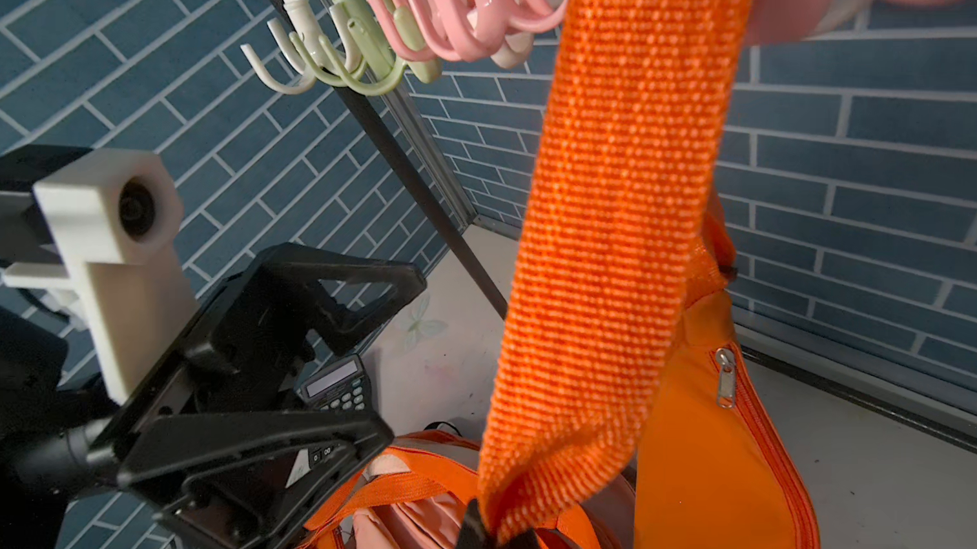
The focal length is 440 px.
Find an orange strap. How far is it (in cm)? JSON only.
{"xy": [617, 215], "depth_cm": 7.1}
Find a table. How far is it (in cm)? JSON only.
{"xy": [933, 502], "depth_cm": 39.0}
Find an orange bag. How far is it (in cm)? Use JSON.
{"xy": [720, 469], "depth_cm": 24.8}
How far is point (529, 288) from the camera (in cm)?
7.7
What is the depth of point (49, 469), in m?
0.175
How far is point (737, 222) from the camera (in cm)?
47.3
